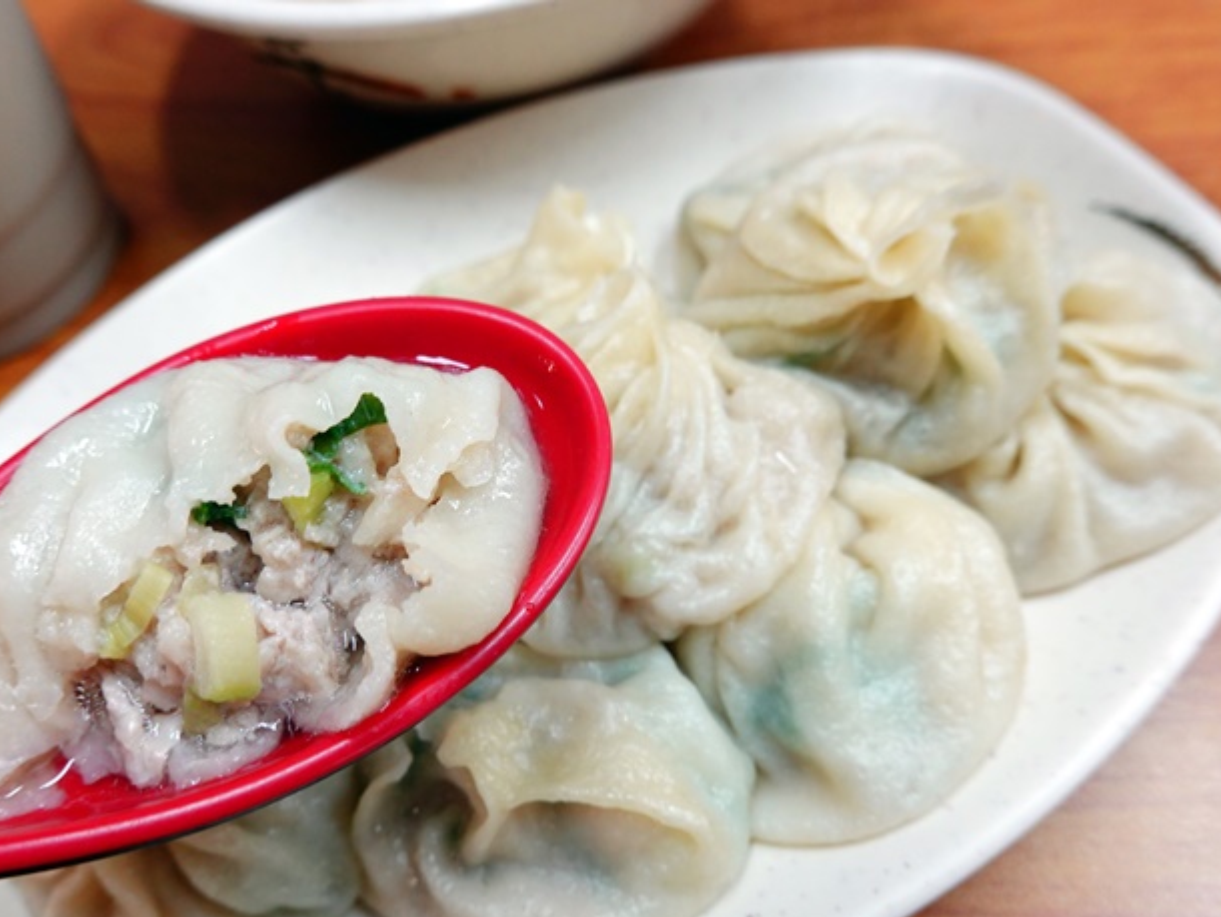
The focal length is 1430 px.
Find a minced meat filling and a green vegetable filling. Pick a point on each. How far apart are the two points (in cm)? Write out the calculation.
Minced meat filling: at (285, 639), depth ≈ 12.4 cm
Green vegetable filling: at (329, 461), depth ≈ 12.6 cm
Gap in the image plane ≈ 1.6 cm
Depth gap = 12.6 − 12.4 = 0.2 cm
Straight-line distance = √(gap in the image plane² + depth gap²) = √(1.6² + 0.2²) = 1.6 cm
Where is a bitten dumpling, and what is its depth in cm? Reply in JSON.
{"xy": [221, 569], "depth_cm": 12.7}
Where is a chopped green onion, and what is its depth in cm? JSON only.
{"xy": [223, 645], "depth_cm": 12.0}
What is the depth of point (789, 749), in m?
0.16
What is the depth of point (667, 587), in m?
0.15
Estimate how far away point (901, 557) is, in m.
0.16
